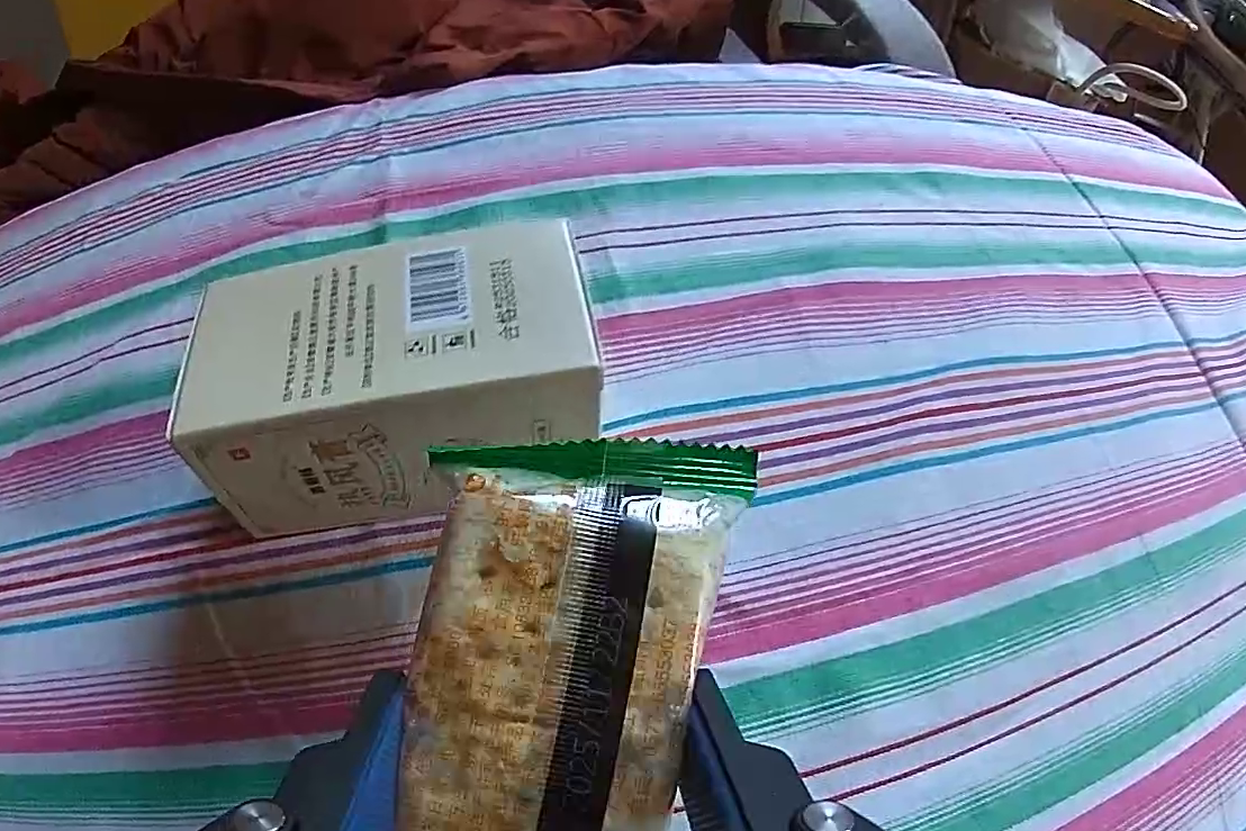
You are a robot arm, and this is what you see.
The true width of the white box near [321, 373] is 7 centimetres.
